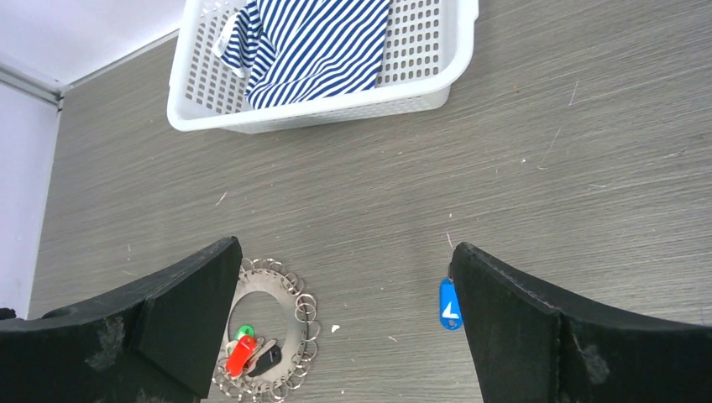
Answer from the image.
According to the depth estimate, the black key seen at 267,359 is 412 millimetres from the camera.
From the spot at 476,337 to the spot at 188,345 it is 91 millimetres.
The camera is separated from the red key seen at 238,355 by 420 millimetres.
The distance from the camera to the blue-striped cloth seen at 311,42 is 439 millimetres.
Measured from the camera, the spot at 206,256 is 123 millimetres away.
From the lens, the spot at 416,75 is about 418 millimetres away.
